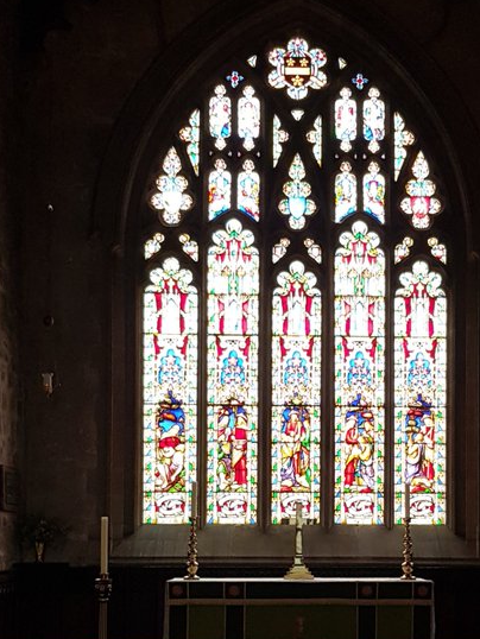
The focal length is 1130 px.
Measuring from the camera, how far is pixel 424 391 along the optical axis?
11.4 meters

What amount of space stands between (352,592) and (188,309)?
12.6 ft

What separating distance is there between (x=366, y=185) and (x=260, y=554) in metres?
3.94

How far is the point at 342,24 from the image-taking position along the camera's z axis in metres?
11.9

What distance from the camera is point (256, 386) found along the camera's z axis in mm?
11422

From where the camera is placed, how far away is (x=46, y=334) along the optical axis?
1130 centimetres

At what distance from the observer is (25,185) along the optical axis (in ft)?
37.9

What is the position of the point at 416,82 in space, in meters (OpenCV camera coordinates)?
(1.78, -2.36, 11.69)

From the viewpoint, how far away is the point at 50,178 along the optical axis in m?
11.6

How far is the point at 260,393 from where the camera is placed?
37.3ft

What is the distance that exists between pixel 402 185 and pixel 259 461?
10.5 feet

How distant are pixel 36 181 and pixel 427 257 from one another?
3979 mm

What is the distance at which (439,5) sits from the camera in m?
11.8

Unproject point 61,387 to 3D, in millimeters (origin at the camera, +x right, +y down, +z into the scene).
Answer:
(-1743, 677, 11200)

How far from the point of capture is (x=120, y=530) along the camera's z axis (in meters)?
10.9

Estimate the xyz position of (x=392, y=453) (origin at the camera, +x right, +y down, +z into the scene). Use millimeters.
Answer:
(1536, 1339, 11268)

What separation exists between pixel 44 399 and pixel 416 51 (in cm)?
508

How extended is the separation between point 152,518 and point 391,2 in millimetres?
5704
